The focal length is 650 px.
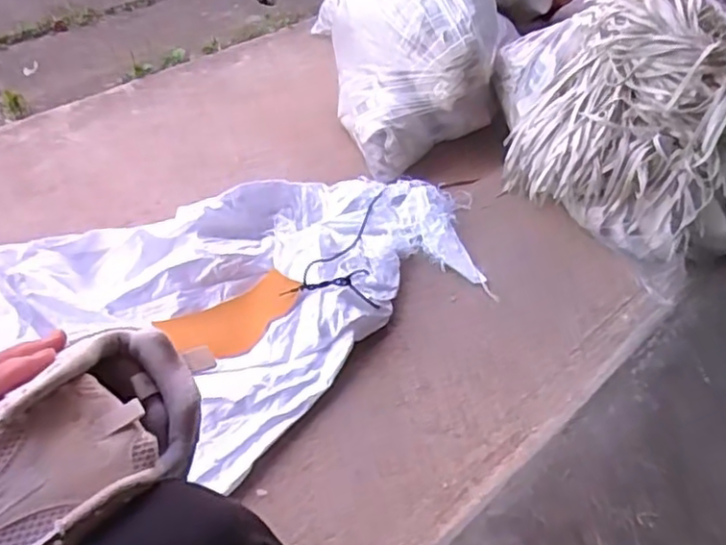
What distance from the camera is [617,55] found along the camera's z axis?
1063mm

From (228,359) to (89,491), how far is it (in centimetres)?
56.7

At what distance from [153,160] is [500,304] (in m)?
0.76

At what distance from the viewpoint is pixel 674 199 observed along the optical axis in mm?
1034

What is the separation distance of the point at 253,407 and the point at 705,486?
569mm

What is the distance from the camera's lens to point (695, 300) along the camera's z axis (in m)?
1.03

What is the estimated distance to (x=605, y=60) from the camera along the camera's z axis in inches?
42.46

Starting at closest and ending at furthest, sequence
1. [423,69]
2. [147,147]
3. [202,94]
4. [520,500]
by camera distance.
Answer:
[520,500]
[423,69]
[147,147]
[202,94]

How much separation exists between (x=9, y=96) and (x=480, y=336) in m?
1.13

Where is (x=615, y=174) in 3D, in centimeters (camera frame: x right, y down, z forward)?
(41.2, -16.1, 105.3)

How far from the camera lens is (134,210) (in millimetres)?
1187

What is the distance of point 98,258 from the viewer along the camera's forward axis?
107.0 centimetres

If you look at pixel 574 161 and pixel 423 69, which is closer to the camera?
pixel 574 161

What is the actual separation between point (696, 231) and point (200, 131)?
1000 mm

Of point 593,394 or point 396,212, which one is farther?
point 396,212

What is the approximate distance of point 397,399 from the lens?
89.1 cm

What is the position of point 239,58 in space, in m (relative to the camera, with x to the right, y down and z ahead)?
(-0.312, -0.543, 1.601)

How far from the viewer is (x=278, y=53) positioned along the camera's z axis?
1.63 m

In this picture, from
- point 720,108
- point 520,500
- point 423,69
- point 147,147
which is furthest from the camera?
point 147,147

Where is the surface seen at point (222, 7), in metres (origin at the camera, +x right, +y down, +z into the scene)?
(-0.431, -0.813, 1.925)

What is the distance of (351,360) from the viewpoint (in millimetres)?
922

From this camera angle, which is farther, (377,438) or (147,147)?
(147,147)

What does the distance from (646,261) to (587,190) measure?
14.7 cm
